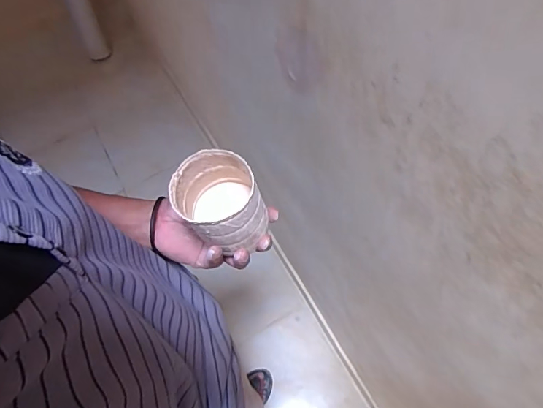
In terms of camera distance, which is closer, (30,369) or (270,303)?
(30,369)

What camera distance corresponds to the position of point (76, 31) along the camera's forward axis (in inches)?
81.11

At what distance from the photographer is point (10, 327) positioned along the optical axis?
0.659ft

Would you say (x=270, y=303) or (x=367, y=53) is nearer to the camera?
(x=367, y=53)

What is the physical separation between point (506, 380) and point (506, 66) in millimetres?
377

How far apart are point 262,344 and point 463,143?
1.191m

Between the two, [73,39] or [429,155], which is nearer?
[429,155]

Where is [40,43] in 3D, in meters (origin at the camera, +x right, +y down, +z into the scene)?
(-1.117, -0.775, 1.969)

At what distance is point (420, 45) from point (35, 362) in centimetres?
35.9

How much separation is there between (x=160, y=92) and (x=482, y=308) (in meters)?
1.801

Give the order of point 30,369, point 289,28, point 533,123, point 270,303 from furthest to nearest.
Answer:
point 270,303
point 289,28
point 533,123
point 30,369

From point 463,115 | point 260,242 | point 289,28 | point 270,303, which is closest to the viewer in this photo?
point 463,115

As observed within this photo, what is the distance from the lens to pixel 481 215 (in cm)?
38.3

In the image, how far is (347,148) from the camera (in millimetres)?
573

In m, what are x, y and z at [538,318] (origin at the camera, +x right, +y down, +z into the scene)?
(0.246, 0.105, 0.375)

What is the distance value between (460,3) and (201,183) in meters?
0.303

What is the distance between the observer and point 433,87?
0.360 meters

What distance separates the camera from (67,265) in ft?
0.873

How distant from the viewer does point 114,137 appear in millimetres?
1922

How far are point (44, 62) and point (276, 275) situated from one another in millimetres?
1530

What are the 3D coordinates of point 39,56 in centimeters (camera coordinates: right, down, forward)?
(-111.7, -70.7, 195.7)

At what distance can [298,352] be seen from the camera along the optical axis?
1.375m

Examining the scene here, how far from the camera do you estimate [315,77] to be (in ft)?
1.815
